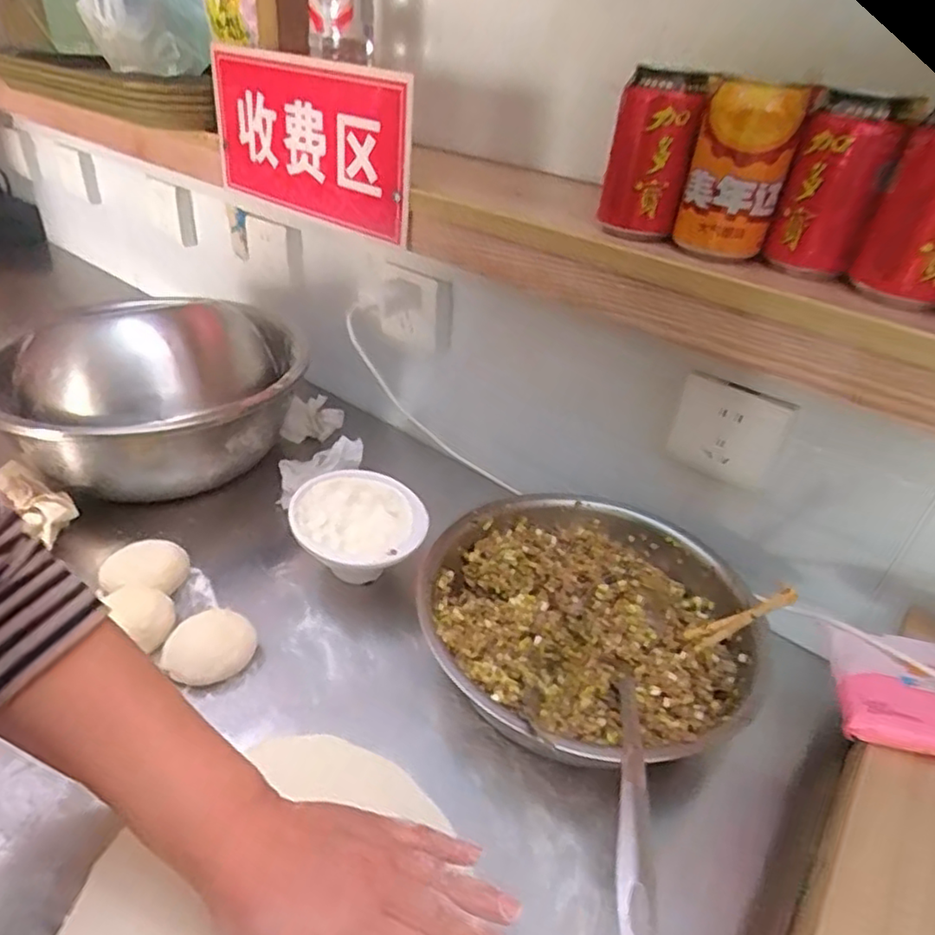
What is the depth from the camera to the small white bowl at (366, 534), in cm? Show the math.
Opposite edges: (289, 526), (429, 526)
Physical size parallel to the image plane ≈ 13.1 cm
Apparent size = 429 − 289 = 140 px
Focal length ≈ 630 px
Depth = focal length × physical size / apparent size = 630 × 13.1 / 140 = 59.0 cm
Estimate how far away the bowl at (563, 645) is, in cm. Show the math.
Opposite edges: (421, 626), (766, 626)
Physical size parallel to the image plane ≈ 27.3 cm
Apparent size = 766 − 421 = 345 px
Depth = focal length × physical size / apparent size = 630 × 27.3 / 345 = 49.9 cm
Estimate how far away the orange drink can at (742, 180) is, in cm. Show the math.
Opposite edges: (766, 82), (707, 257)
Physical size parallel to the image plane ≈ 13.1 cm
Apparent size = √((766 − 707)² + (257 − 82)²) = 185 px
Depth = focal length × physical size / apparent size = 630 × 13.1 / 185 = 44.6 cm
